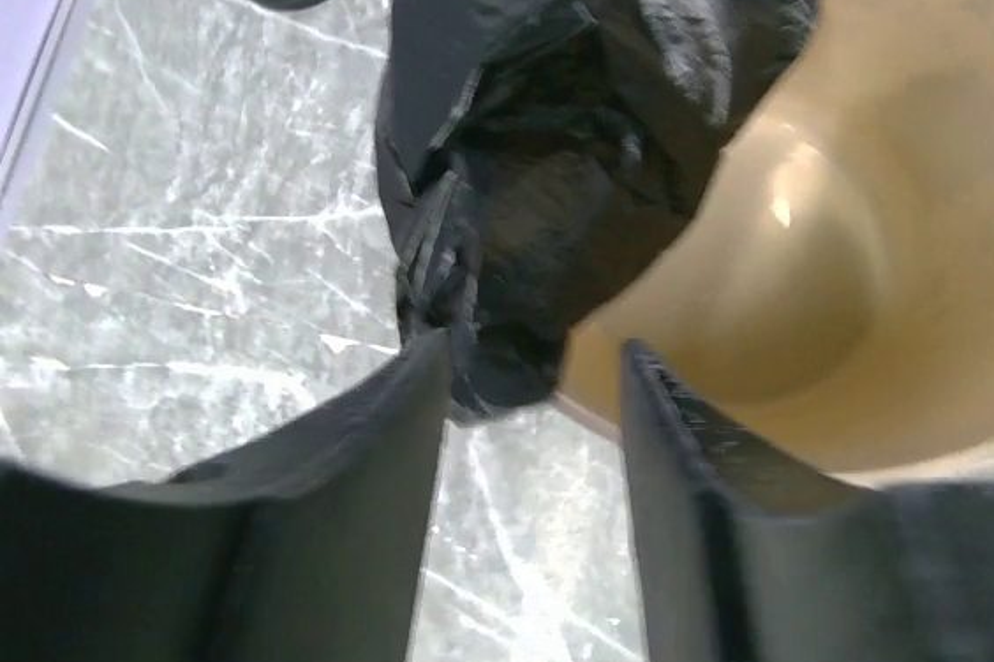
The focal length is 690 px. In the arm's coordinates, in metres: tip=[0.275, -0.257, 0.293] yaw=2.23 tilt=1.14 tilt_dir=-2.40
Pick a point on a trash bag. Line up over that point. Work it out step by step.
Trash bag: at (605, 0)
Spot straight below the gripper: (571, 374)
Error right in the image ≈ 0.014 m
Error up in the image ≈ 0.099 m
Image right, in the arm's axes = (cos(yaw), sin(yaw)) = (cos(2.23), sin(2.23)) = (-0.612, 0.790)
Image up, in the arm's axes = (-sin(yaw), cos(yaw)) = (-0.790, -0.612)
Move = error right × image right + error up × image up = 0.014 × (-0.612, 0.790) + 0.099 × (-0.790, -0.612) = (-0.087, -0.050) m
New position = tip + move = (0.275, -0.257) + (-0.087, -0.050) = (0.188, -0.307) m
Distance to move = √((-0.087)² + (-0.050)²) = 0.100 m
Lined up to begin with (within 0.02 m)? 0.100 ≥ 0.02, so no
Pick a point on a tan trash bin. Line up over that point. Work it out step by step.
Tan trash bin: at (890, 291)
Spot straight below the gripper: (571, 374)
Error right in the image ≈ 0.153 m
Error up in the image ≈ 0.070 m
Image right, in the arm's axes = (cos(yaw), sin(yaw)) = (cos(2.23), sin(2.23)) = (-0.612, 0.790)
Image up, in the arm's axes = (-sin(yaw), cos(yaw)) = (-0.790, -0.612)
Move = error right × image right + error up × image up = 0.153 × (-0.612, 0.790) + 0.070 × (-0.790, -0.612) = (-0.149, 0.078) m
New position = tip + move = (0.275, -0.257) + (-0.149, 0.078) = (0.126, -0.179) m
Distance to move = √((-0.149)² + 0.078²) = 0.168 m
Lined up to begin with (within 0.02 m)? 0.168 ≥ 0.02, so no
